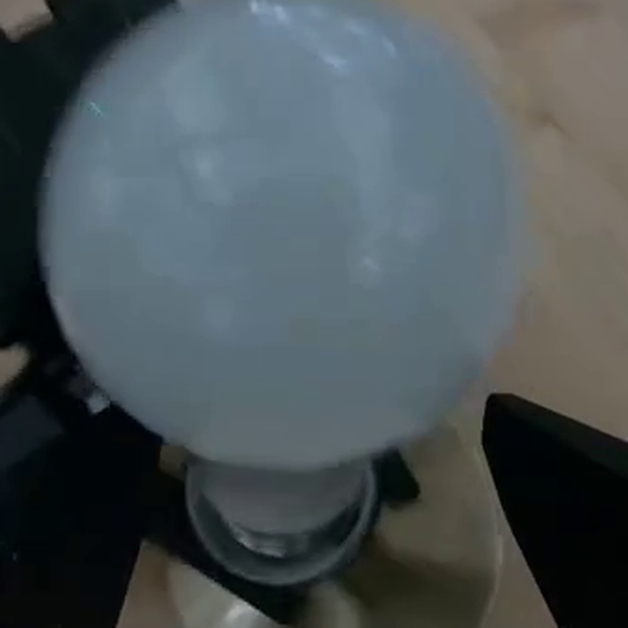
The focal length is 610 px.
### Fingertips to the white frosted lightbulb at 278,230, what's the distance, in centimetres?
5.2 cm

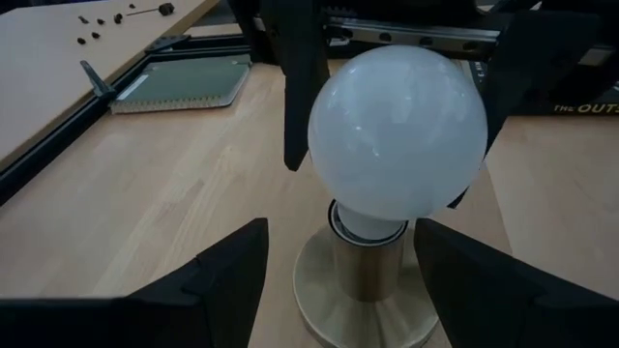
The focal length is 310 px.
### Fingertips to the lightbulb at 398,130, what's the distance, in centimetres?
4.0 cm

